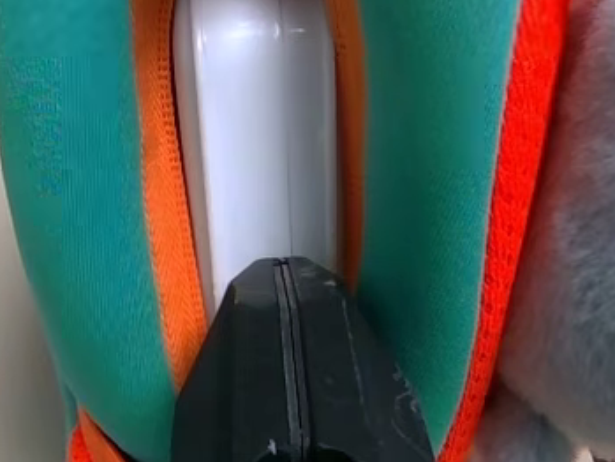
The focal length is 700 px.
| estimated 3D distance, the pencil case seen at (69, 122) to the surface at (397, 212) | 0.047 m. |
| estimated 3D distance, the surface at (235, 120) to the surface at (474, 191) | 0.036 m. |
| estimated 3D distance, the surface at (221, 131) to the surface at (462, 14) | 0.038 m. |
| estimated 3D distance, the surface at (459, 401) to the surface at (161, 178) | 0.058 m. |
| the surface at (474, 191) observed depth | 0.095 m. |
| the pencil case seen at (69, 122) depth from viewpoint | 0.091 m. |
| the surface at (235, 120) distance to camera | 0.105 m. |
